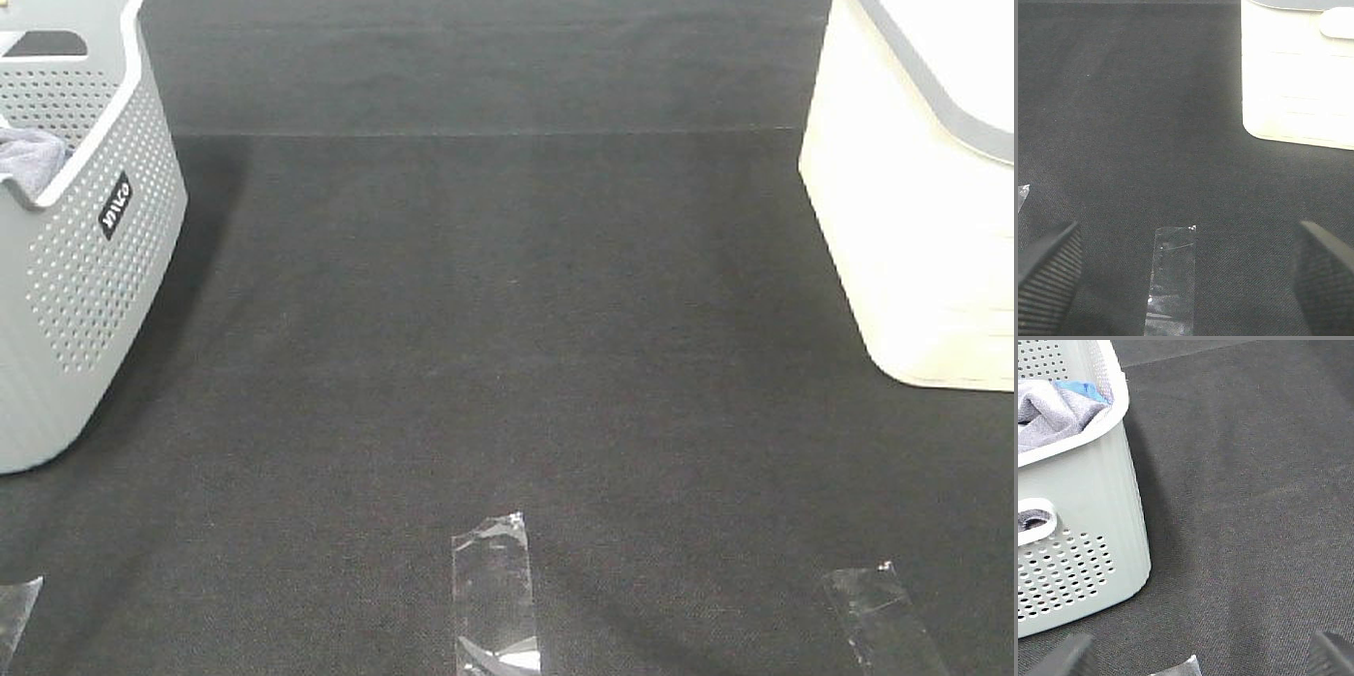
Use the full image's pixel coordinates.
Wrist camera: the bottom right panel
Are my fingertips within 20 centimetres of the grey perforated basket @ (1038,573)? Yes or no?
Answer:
no
